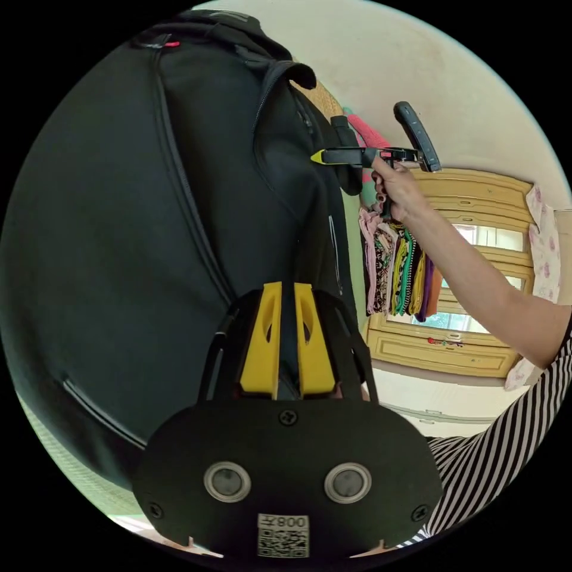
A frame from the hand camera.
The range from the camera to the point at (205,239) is 12.8 centimetres.
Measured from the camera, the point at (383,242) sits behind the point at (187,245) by 37.3 centimetres.
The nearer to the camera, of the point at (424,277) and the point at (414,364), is the point at (424,277).
